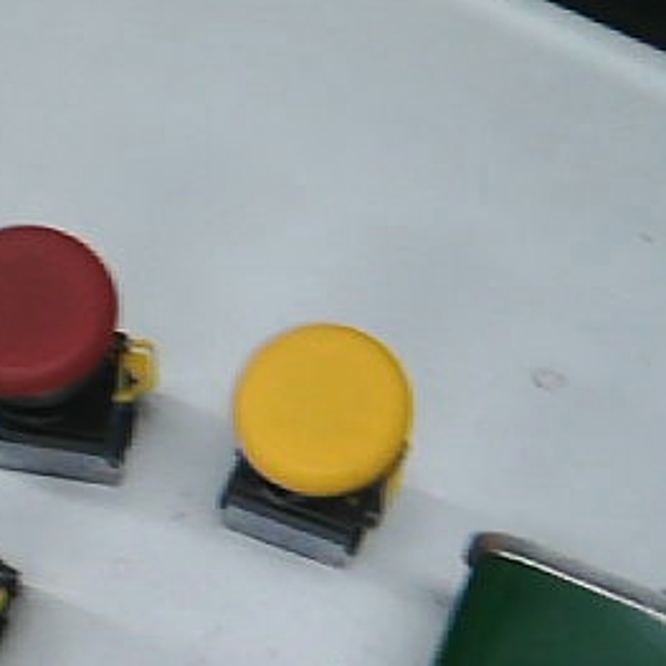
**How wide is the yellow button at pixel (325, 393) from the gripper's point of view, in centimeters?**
My estimate is 3.7 cm.

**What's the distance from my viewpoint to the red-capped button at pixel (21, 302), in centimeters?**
25.6 cm, roughly.

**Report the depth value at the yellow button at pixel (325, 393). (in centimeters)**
Looks like 25.8 cm.

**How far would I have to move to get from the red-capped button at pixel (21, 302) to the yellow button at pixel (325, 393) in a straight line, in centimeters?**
My estimate is 6.5 cm.

